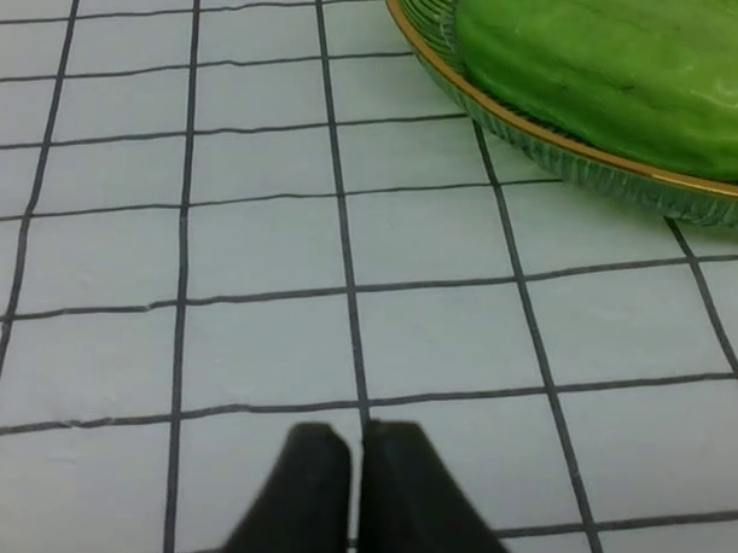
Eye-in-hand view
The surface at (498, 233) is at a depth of 324 mm.
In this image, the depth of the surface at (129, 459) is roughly 268 mm.
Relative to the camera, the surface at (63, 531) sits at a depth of 255 mm.
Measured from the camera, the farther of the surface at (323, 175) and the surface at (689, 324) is the surface at (323, 175).
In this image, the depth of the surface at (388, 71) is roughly 385 mm.
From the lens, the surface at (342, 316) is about 301 mm away.
